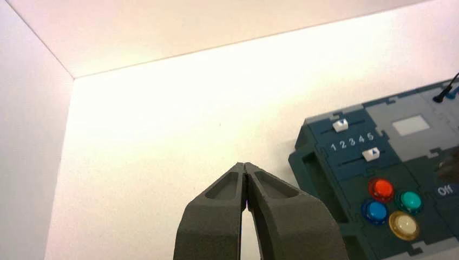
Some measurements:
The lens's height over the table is 412 mm.
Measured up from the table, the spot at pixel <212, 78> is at 0 mm.
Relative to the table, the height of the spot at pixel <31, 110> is 94 mm.
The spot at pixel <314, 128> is 87 mm above the table.
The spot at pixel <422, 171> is 88 mm above the table.
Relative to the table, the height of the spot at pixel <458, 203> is 87 mm.
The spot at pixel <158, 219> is 0 mm above the table.
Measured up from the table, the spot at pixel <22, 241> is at 48 mm.
